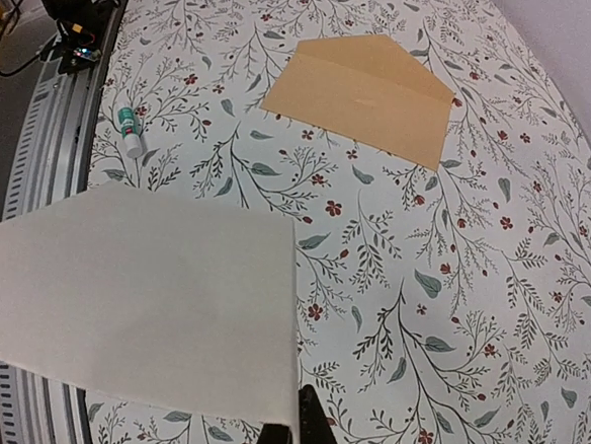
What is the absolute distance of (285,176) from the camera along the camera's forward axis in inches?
14.16

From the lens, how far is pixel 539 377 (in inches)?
10.91

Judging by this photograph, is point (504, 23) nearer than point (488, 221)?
No

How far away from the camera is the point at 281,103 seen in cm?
39.5

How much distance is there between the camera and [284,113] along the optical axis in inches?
15.36

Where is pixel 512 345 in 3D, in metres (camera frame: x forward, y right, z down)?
(0.292, 0.224, 0.126)

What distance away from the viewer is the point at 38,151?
0.375 metres

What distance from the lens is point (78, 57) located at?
424 mm

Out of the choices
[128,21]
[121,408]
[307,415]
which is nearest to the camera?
[307,415]

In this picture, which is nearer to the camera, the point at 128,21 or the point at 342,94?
the point at 342,94

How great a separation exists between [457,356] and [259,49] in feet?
1.459

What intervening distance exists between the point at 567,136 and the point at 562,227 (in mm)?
162

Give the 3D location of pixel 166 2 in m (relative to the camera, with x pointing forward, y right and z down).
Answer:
(0.493, -0.225, -0.384)

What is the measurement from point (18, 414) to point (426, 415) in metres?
0.428

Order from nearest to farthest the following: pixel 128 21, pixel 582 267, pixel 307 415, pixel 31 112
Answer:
pixel 307 415
pixel 582 267
pixel 31 112
pixel 128 21

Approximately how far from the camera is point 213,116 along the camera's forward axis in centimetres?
39.0

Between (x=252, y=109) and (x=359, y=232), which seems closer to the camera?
(x=359, y=232)

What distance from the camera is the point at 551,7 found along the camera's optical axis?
398 mm

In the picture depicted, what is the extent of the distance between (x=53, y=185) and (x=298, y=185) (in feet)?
1.000

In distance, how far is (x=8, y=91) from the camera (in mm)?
425

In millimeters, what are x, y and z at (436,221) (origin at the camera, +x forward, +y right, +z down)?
(342, 148, 0)

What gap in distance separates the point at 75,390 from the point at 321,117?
0.403m

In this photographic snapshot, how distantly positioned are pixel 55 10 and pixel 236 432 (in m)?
0.589
